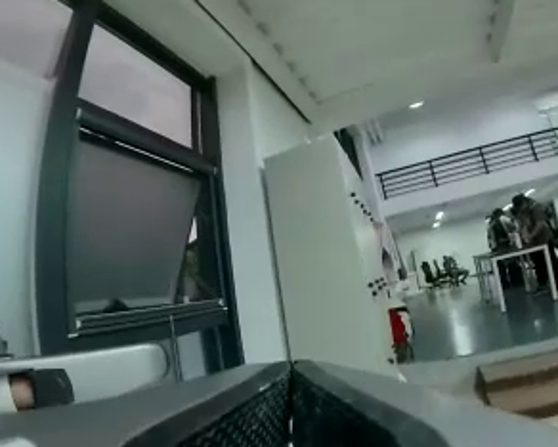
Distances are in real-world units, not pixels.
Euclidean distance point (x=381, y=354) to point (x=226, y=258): 0.91 metres
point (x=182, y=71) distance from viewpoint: 1.62 metres
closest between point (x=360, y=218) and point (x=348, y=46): Point (x=360, y=218)
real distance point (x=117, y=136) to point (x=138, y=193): 0.27 metres
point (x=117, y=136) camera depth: 1.09 metres
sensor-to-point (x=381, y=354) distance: 1.23 metres
